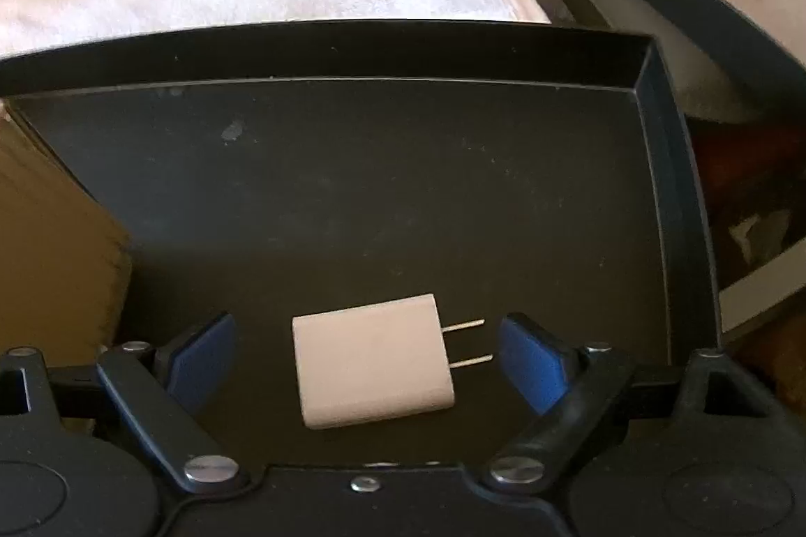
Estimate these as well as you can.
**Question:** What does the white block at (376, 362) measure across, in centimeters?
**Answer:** 4.3 cm

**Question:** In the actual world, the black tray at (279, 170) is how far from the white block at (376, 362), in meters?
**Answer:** 0.093 m

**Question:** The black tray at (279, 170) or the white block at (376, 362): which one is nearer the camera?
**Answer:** the white block

